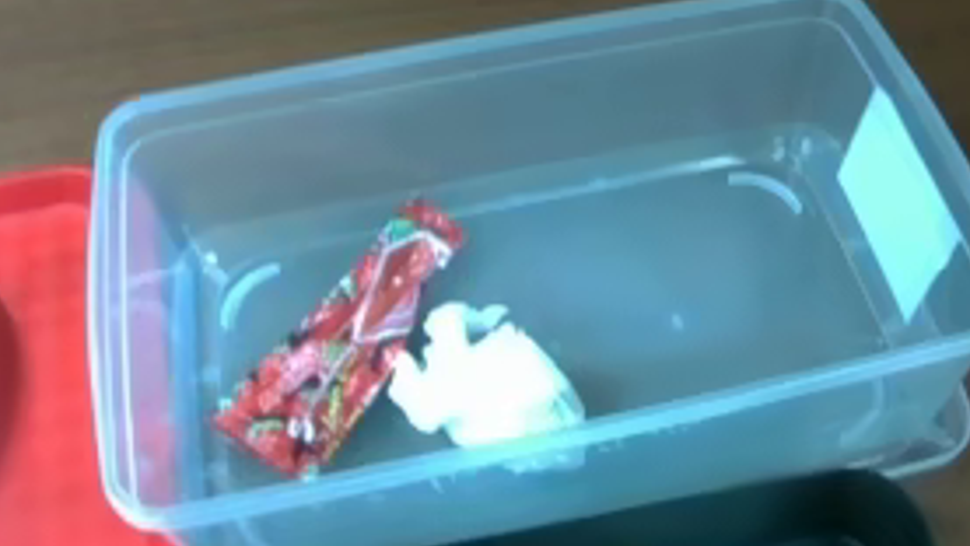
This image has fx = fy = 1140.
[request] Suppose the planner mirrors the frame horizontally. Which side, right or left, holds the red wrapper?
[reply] Right.
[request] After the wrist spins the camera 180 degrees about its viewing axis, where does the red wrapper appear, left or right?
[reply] Right.
